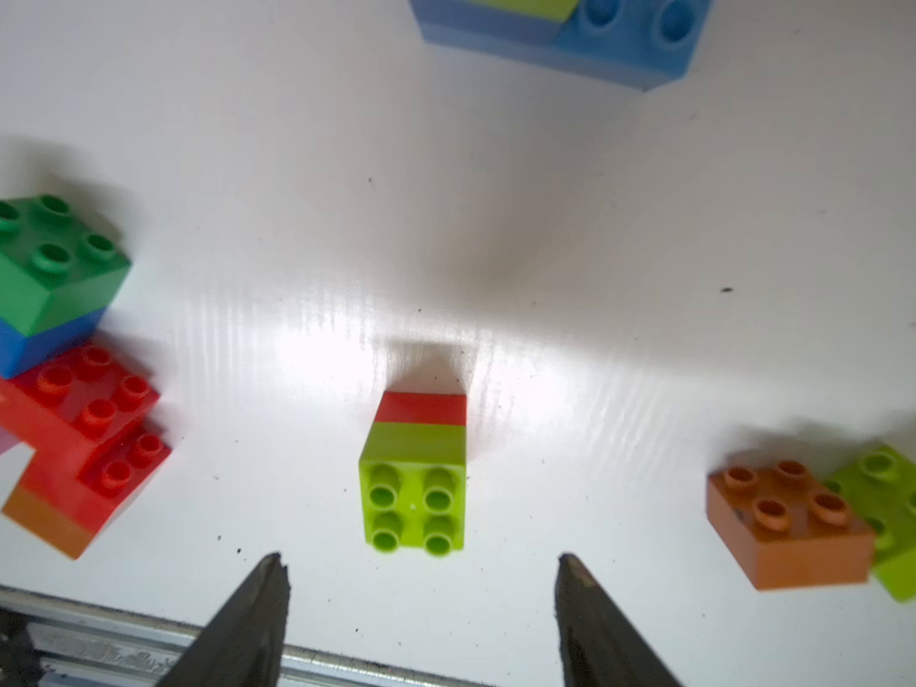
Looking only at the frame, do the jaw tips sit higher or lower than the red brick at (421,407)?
Lower.
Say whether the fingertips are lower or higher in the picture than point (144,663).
Higher.
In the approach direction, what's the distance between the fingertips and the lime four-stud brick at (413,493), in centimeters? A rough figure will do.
3cm.
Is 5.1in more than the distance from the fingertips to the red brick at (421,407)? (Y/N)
Y.
